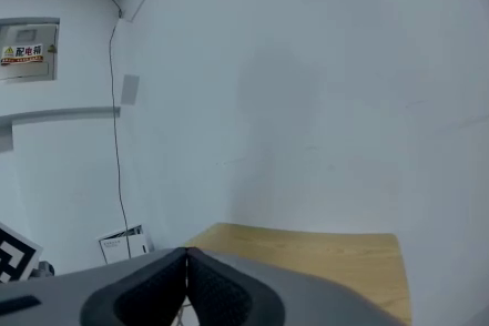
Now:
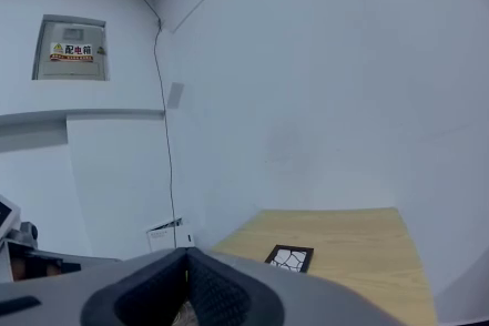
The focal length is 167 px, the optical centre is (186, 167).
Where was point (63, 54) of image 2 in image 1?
[13, 57]
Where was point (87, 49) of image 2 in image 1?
[37, 49]
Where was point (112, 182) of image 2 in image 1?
[58, 188]
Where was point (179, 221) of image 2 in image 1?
[139, 228]
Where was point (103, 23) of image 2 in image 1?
[57, 20]
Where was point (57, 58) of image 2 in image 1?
[7, 62]
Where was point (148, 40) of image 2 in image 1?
[104, 33]
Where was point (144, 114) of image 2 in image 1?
[96, 113]
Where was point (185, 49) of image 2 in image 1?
[140, 38]
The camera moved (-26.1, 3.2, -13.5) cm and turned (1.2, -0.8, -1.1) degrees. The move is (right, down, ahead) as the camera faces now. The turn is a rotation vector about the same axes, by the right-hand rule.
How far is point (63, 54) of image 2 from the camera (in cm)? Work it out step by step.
In image 1: (13, 57)
Lens distortion: too large to triangulate
Depth ≈ 80.0 cm
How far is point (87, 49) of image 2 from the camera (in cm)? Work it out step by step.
In image 1: (37, 49)
Lens distortion: too large to triangulate
Depth ≈ 89.1 cm
